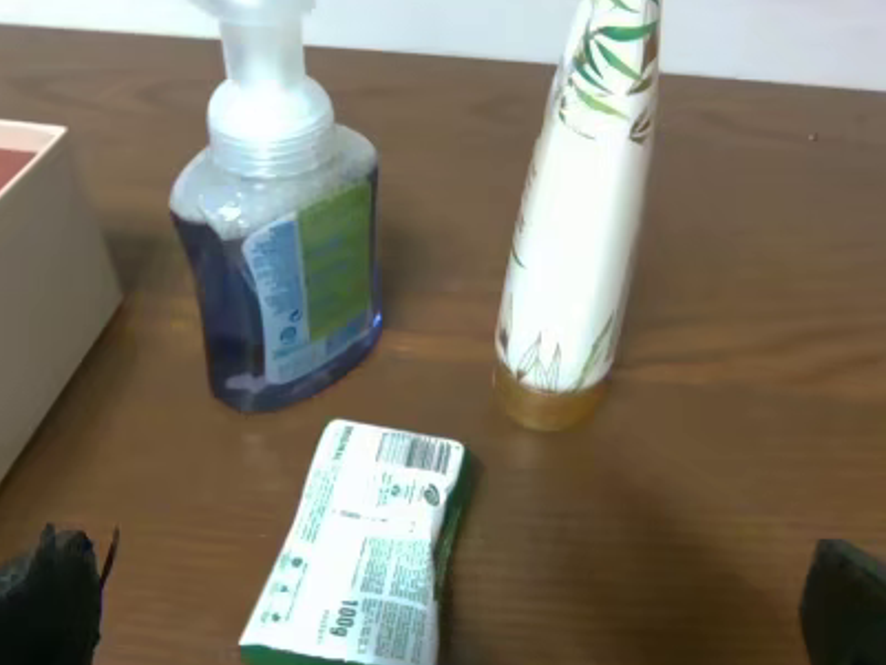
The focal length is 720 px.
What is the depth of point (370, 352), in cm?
32.7
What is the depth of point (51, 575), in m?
0.087
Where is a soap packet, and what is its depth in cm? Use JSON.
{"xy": [336, 644], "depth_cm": 19.9}
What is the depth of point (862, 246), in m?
0.405
